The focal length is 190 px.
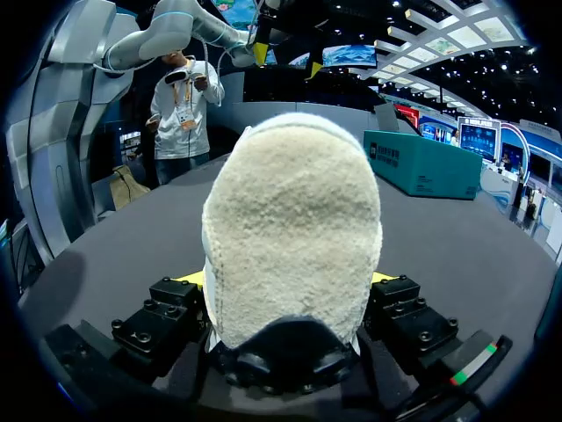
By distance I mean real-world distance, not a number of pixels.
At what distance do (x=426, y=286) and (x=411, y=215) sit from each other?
174mm

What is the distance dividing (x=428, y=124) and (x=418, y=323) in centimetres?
570.9

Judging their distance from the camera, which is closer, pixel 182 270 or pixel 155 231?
pixel 182 270

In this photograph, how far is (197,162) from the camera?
1.092 meters

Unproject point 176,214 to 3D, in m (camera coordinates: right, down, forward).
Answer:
(-0.174, 0.018, 0.264)

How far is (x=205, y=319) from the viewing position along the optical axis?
2.94 inches

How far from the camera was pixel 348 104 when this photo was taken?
7.481 feet

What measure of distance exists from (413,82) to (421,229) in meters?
5.767

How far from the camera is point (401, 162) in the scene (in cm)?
39.1

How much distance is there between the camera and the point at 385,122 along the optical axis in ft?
2.422

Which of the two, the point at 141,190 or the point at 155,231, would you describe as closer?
the point at 155,231

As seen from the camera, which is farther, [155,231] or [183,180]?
[183,180]

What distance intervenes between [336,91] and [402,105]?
2874 mm

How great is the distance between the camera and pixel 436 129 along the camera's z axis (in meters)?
3.622

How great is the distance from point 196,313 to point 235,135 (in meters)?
2.635

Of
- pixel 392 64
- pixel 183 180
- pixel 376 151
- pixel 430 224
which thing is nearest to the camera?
pixel 430 224

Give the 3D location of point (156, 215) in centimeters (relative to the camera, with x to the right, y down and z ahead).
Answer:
(-21.1, 2.1, 25.3)

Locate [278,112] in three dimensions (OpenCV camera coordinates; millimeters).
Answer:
(-85, -1230, 2313)

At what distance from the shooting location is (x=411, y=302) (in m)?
0.059

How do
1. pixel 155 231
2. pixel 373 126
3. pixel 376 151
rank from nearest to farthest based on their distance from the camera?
pixel 155 231 < pixel 376 151 < pixel 373 126

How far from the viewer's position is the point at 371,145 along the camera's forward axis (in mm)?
577

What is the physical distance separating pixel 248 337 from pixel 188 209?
27.1 cm

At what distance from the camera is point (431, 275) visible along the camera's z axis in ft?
0.447
